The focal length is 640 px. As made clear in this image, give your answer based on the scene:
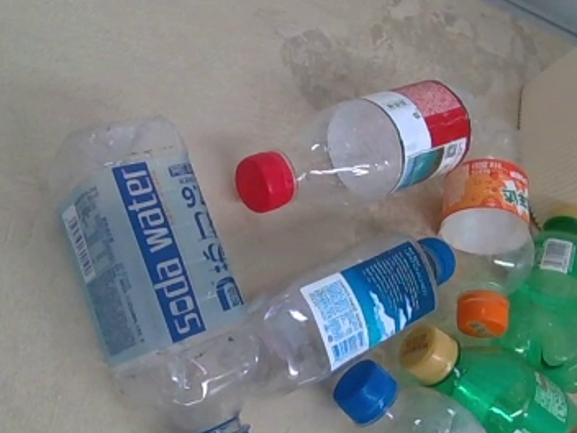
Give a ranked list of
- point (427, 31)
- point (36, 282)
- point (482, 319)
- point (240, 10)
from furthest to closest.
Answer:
point (427, 31)
point (240, 10)
point (482, 319)
point (36, 282)

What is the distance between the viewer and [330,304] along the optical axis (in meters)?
0.299

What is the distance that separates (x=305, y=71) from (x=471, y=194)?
0.140 meters

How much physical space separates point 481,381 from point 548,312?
0.309ft

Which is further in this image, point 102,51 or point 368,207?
point 368,207

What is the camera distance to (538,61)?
2.201ft

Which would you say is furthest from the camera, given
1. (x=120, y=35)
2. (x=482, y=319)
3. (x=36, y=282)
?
(x=482, y=319)

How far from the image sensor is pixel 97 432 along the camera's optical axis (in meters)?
0.271

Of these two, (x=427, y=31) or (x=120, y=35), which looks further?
(x=427, y=31)

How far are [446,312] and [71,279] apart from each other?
0.246 metres

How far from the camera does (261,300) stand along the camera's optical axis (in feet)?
0.979

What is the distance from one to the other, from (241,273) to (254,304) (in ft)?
0.078

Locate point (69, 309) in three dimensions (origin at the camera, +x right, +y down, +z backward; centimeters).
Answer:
(-10.0, 4.2, -28.4)

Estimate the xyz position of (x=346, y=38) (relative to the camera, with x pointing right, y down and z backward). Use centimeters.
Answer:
(4.3, -13.4, -48.8)

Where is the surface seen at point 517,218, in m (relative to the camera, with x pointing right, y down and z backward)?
(0.148, 0.002, -0.426)

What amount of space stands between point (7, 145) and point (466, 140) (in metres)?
0.274

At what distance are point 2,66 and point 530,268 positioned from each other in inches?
13.40

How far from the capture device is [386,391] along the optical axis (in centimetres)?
32.8

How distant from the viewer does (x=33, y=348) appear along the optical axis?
0.879 ft

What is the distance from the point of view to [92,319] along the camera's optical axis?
28.8cm

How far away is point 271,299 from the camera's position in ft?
0.951

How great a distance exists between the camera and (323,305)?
29.7 cm
